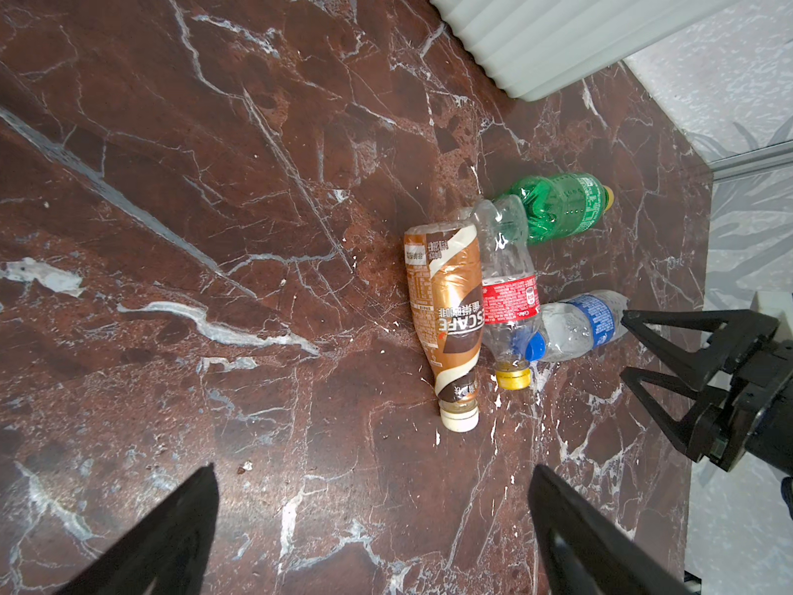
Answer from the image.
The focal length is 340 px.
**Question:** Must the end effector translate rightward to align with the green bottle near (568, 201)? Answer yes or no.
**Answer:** Yes

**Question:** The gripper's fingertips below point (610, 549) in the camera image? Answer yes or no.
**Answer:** No

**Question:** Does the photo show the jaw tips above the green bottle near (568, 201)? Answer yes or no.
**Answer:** No

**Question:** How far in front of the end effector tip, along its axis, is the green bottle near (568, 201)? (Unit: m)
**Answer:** About 0.256 m

